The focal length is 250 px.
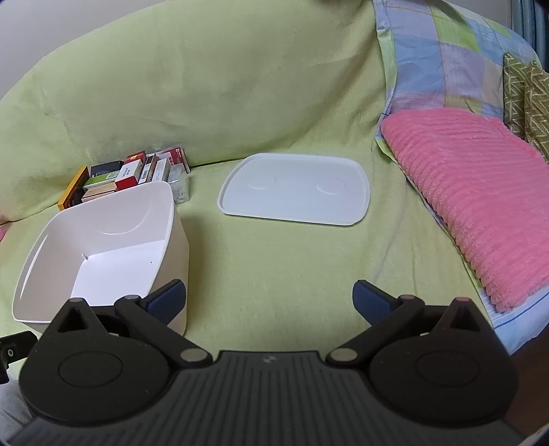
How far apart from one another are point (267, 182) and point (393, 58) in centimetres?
41.0

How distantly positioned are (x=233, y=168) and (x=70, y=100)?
492mm

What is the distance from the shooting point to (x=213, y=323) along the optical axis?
12.13 inches

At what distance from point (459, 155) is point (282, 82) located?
1.323 ft

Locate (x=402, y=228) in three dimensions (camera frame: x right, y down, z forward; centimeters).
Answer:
(22.7, 1.3, 39.6)

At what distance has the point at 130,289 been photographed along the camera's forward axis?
0.35 meters

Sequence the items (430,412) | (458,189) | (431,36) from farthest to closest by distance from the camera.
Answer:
(431,36)
(458,189)
(430,412)

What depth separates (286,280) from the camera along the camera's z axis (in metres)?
0.35

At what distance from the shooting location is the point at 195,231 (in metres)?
0.44

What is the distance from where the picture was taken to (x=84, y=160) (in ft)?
1.92

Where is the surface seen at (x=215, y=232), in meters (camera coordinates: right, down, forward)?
(-0.092, 0.019, 0.437)

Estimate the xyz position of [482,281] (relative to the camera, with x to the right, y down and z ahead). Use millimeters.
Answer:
(317, 89, 274)

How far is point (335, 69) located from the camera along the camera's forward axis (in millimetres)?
491

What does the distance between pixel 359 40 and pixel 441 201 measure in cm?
38.5

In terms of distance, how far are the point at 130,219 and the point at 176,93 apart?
30.0 centimetres

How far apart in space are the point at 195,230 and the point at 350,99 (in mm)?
458

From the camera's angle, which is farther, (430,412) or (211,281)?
(211,281)

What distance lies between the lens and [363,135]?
60.1cm

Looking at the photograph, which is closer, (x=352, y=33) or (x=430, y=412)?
(x=430, y=412)

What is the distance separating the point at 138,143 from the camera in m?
0.56

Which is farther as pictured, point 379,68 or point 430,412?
point 379,68

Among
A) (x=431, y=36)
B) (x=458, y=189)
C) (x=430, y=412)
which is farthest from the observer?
(x=431, y=36)

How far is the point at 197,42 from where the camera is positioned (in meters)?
0.43
